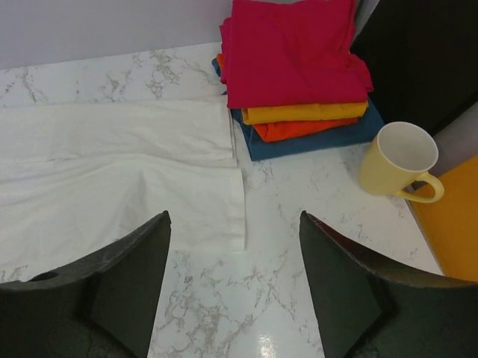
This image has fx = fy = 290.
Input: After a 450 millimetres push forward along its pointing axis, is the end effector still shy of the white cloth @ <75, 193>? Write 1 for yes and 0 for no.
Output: 0
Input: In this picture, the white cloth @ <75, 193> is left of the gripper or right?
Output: Left, no doubt.
